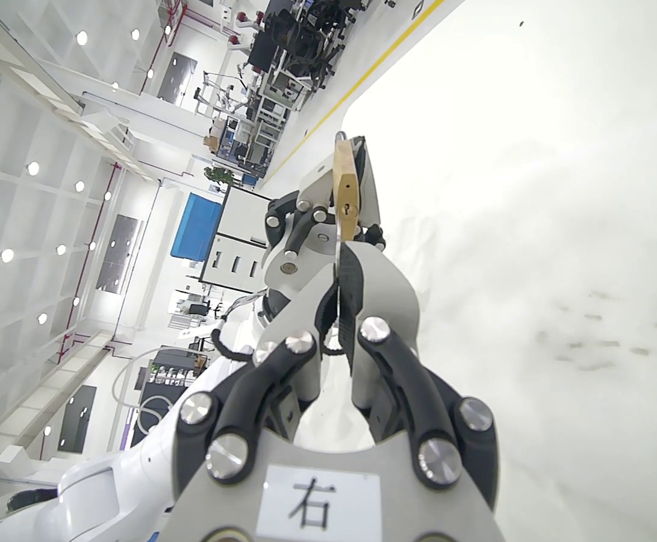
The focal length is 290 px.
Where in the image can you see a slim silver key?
(338, 252)

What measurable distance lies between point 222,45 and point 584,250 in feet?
22.103

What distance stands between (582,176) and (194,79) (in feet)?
21.120

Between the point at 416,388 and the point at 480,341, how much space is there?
0.157 meters

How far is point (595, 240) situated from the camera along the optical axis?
150 millimetres

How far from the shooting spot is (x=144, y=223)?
5.231m

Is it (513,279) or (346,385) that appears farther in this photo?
(346,385)

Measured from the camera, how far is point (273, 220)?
195 mm

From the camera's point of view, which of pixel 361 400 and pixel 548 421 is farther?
pixel 548 421

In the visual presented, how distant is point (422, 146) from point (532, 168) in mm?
146

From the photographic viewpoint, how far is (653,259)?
12.5cm

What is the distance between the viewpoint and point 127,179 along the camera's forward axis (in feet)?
16.781

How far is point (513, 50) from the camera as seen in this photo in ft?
0.745

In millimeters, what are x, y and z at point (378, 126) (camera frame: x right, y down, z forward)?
(82, -222, 434)

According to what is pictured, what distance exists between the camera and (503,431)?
173mm

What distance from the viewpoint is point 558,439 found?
5.73 inches

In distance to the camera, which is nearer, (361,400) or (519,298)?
(361,400)

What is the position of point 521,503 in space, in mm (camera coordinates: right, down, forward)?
(109, 131, 154)

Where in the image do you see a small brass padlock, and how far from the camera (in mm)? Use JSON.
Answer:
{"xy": [347, 176], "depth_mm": 138}
